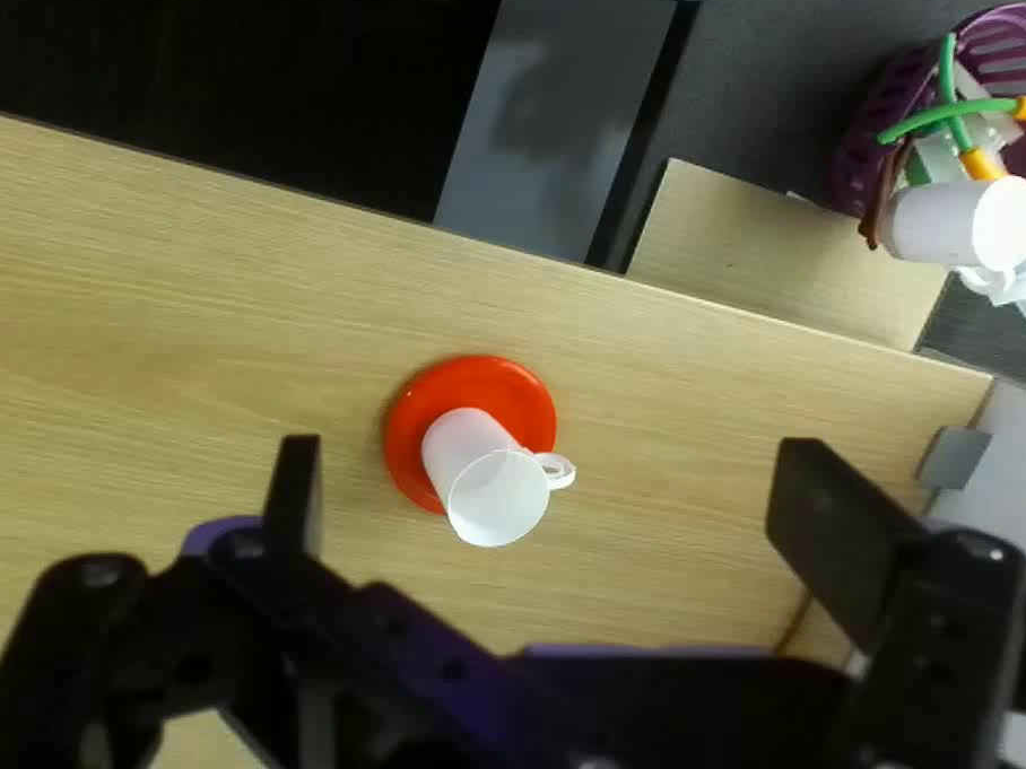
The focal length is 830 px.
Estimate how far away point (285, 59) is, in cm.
117.5
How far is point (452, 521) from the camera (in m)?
0.564
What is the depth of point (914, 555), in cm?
12.0
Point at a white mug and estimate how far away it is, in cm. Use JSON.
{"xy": [495, 479], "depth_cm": 55.4}
